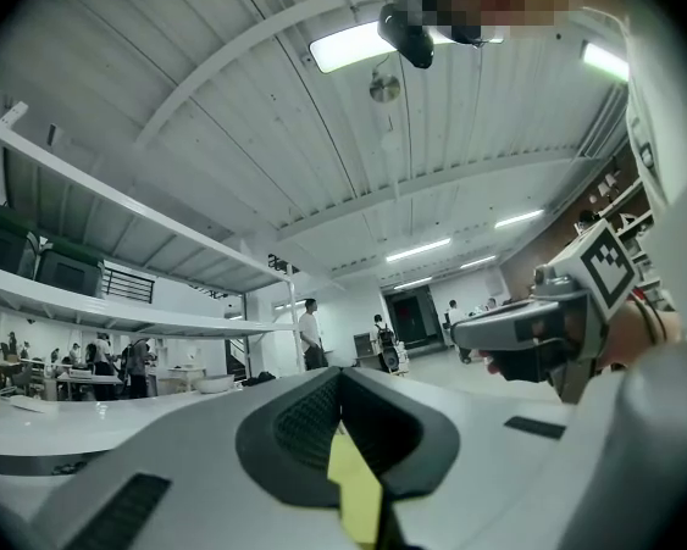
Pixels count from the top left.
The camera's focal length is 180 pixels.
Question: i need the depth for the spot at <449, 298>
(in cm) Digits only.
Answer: 494.0

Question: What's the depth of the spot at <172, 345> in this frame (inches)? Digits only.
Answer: 131.4

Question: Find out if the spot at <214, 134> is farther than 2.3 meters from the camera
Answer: no

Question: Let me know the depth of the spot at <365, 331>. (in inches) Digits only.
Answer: 189.6

